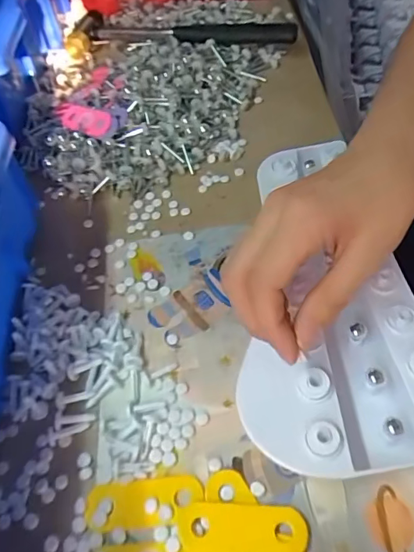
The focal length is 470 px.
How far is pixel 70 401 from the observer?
11.44 inches

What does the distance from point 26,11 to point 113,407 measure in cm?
40.5

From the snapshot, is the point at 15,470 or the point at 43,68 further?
the point at 43,68

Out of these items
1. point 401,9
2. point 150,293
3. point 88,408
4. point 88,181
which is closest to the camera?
point 88,408

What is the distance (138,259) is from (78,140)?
12.6cm

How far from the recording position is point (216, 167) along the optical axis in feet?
1.309

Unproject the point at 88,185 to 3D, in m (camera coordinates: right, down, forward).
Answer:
(-0.099, -0.076, 0.386)

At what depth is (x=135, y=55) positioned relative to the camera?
47.9 cm

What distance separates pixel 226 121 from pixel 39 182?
177mm

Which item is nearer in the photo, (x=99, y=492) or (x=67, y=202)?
(x=99, y=492)

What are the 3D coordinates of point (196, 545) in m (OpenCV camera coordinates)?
(-0.006, 0.135, 0.244)

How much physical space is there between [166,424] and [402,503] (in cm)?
13.2

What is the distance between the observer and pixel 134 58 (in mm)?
480

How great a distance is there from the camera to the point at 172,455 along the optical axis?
27.1 centimetres

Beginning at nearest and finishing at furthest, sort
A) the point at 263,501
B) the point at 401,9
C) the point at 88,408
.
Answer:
the point at 263,501, the point at 88,408, the point at 401,9

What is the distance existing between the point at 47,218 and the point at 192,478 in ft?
0.782

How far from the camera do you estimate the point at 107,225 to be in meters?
0.374

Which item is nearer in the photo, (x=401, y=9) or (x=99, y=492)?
(x=99, y=492)

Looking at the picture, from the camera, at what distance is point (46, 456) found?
0.913ft

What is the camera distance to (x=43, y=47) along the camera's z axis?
50.5 cm

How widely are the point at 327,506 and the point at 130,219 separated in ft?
0.791

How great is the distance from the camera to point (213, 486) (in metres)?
0.260

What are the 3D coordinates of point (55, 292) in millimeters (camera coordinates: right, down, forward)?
(-108, 11, 332)
